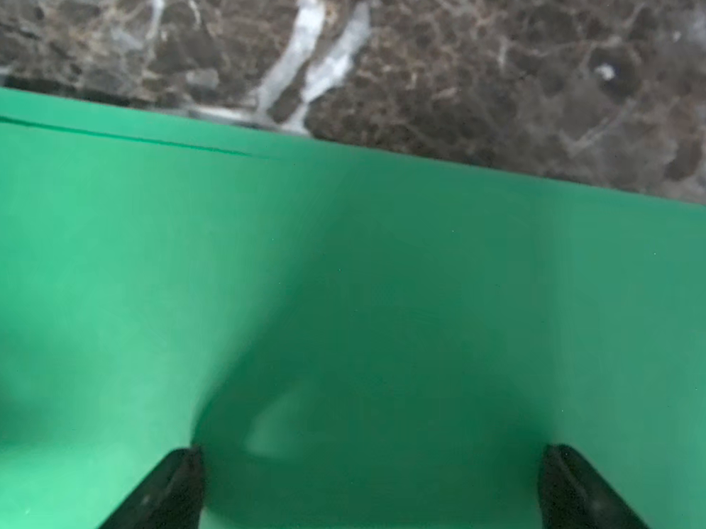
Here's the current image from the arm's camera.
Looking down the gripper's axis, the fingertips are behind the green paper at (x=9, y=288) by 1.4 centimetres.
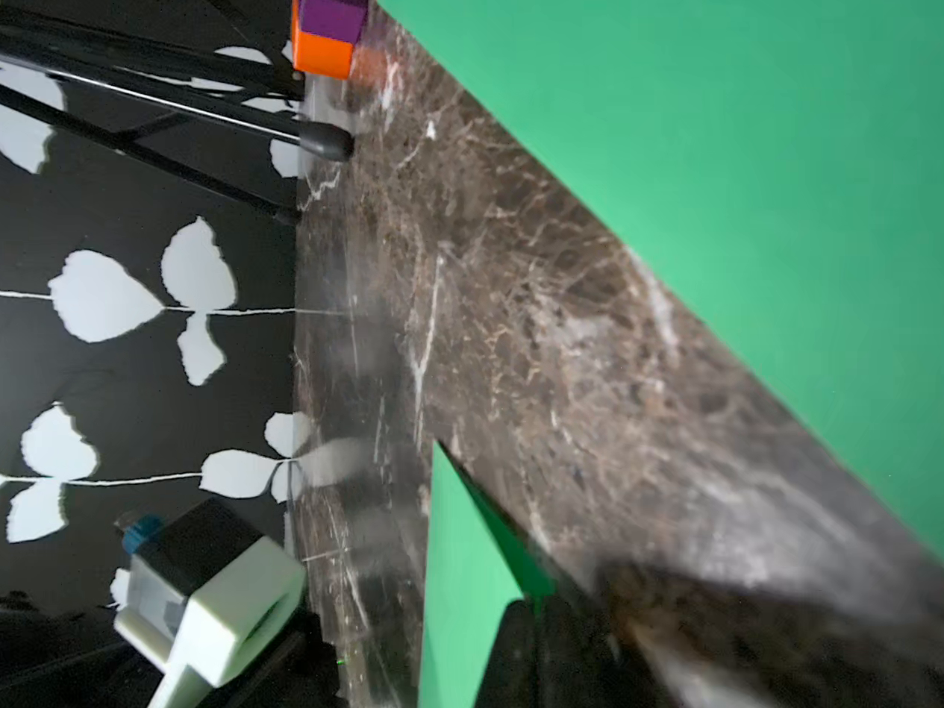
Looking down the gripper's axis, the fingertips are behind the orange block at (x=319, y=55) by 24.4 centimetres.
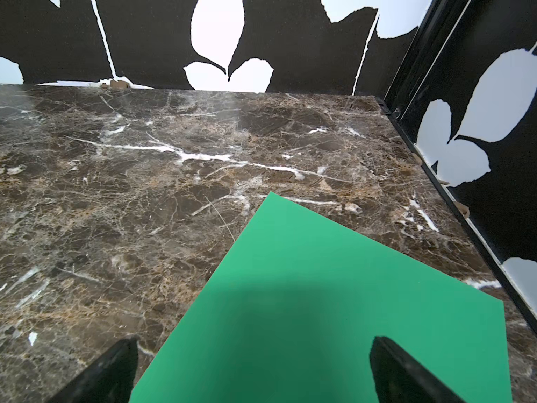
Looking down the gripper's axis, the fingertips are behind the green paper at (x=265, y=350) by 4.0 centimetres.
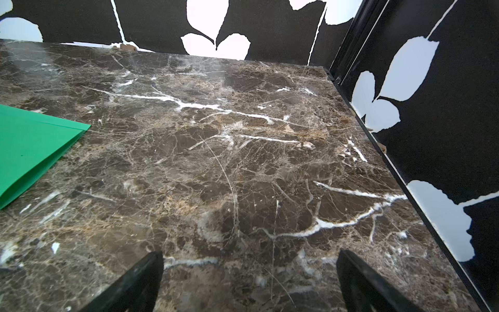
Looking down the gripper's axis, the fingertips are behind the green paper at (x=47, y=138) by 11.4 centimetres.
